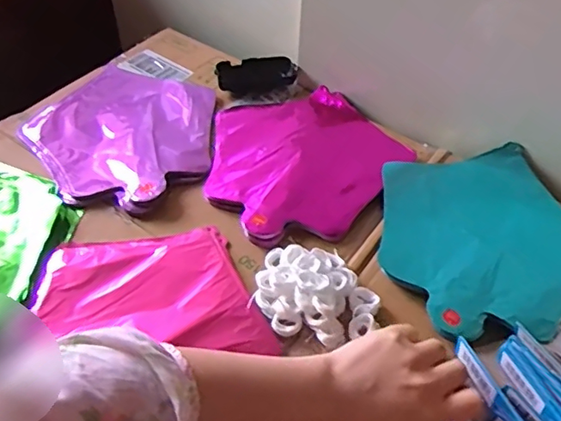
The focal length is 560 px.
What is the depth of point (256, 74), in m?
0.77
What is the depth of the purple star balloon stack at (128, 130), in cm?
69.7
